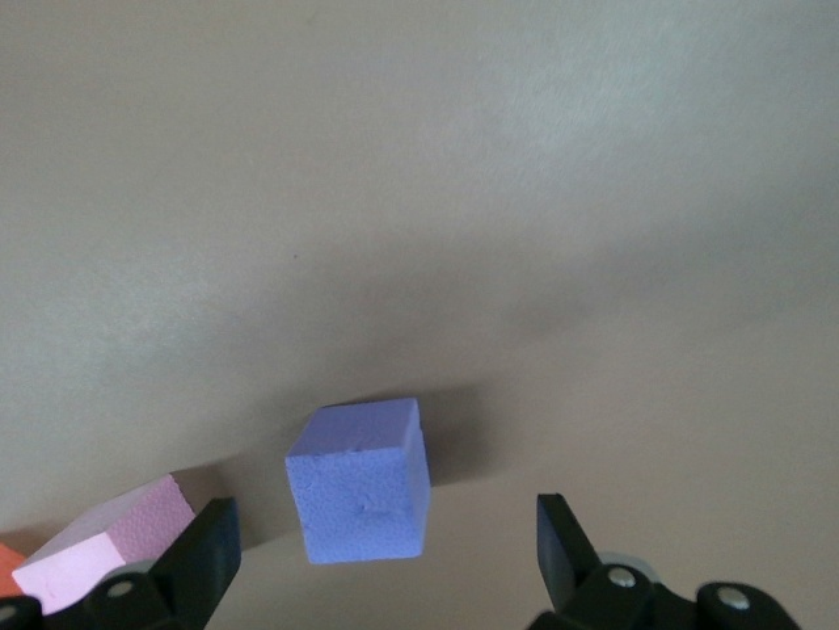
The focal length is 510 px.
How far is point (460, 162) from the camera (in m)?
0.259
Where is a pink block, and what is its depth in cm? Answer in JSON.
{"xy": [135, 525], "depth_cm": 27.8}
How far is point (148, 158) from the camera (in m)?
0.271
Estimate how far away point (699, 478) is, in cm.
28.9
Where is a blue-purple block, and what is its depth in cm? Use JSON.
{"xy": [357, 466], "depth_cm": 22.9}
